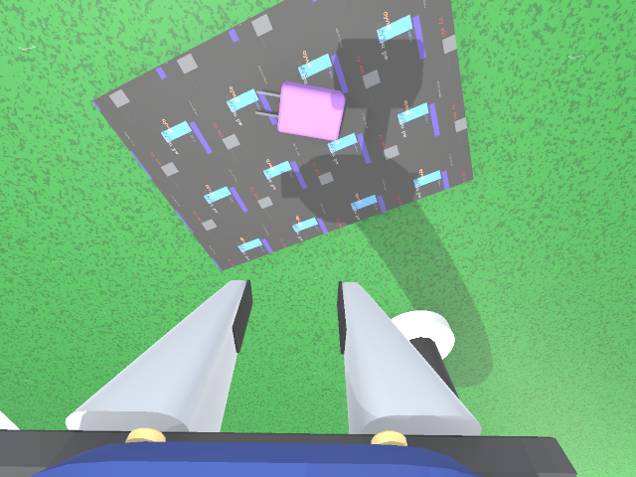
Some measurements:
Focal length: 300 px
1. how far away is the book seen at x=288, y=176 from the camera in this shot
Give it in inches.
9.6 in
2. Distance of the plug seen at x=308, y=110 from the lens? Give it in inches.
7.6 in
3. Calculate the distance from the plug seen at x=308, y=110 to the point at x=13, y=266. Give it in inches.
13.3 in
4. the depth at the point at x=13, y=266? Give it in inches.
12.0 in
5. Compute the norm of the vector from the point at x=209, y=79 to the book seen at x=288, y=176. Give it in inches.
3.4 in
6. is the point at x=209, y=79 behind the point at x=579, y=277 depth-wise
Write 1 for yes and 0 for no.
0
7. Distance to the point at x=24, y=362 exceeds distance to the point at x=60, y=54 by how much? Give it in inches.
6.9 in
